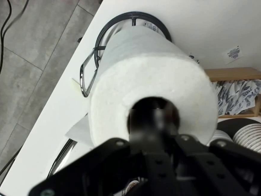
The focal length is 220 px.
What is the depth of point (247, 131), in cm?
48.2
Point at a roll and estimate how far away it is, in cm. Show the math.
Pixel: (116, 78)
Edges: (92, 86), (211, 83)
Size in pixels = sqrt((211 - 92)^2 + (86 - 83)^2) = 119 px
Physical size: about 8.8 cm
Distance = focal length * physical size / size in pixels = 220 * 8.8 / 119 = 16.3 cm
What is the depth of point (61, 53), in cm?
135.4
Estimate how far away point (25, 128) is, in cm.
158.8
